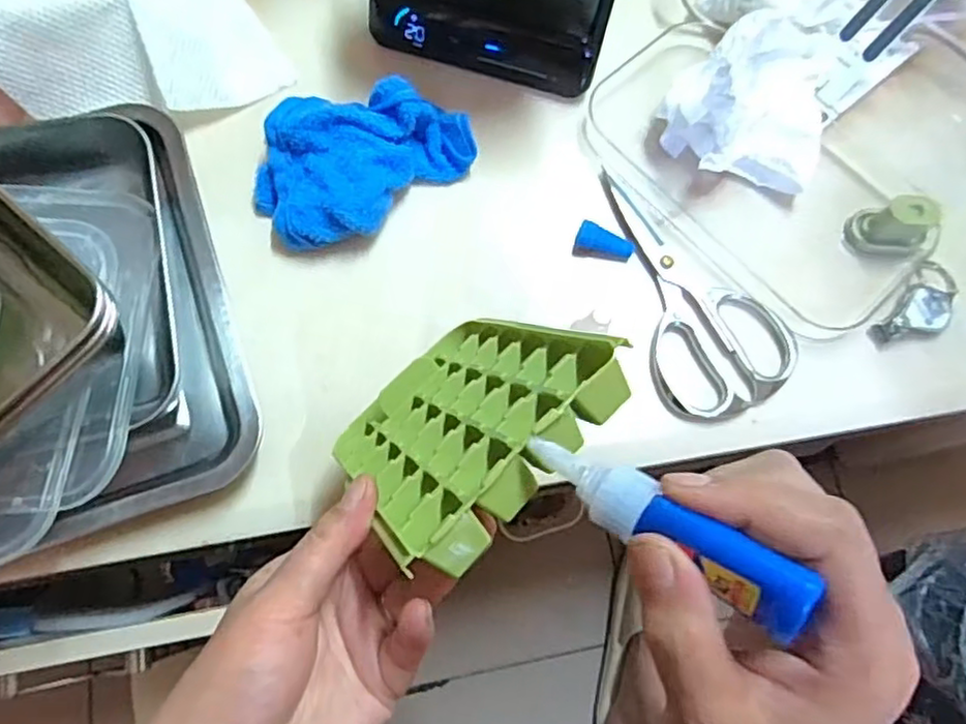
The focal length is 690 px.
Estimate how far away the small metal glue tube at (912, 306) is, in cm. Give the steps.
Edge pixels: (941, 265), (879, 345)
Actual span across the line of sight ≈ 6.6 cm
Span in the image = √((941 - 879)² + (345 - 265)²) = 101 px
Depth = focal length · actual span / span in the image = 690 · 6.6 / 101 = 45.1 cm
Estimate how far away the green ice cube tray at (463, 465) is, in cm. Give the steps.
Edge pixels: (621, 337), (401, 572)
Actual span across the line of sight ≈ 14.5 cm
Span in the image = √((621 - 401)² + (572 - 337)²) = 322 px
Depth = focal length · actual span / span in the image = 690 · 14.5 / 322 = 31.1 cm
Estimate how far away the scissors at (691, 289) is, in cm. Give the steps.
Edge pixels: (599, 178), (798, 347)
Actual span across the line of sight ≈ 17.2 cm
Span in the image = √((798 - 599)² + (347 - 178)²) = 261 px
Depth = focal length · actual span / span in the image = 690 · 17.2 / 261 = 45.5 cm
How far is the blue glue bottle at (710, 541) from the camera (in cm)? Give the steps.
Edge pixels: (534, 437), (812, 619)
Actual span across the line of sight ≈ 10.0 cm
Span in the image = √((812 - 534)² + (619 - 437)²) = 332 px
Depth = focal length · actual span / span in the image = 690 · 10.0 / 332 = 20.8 cm
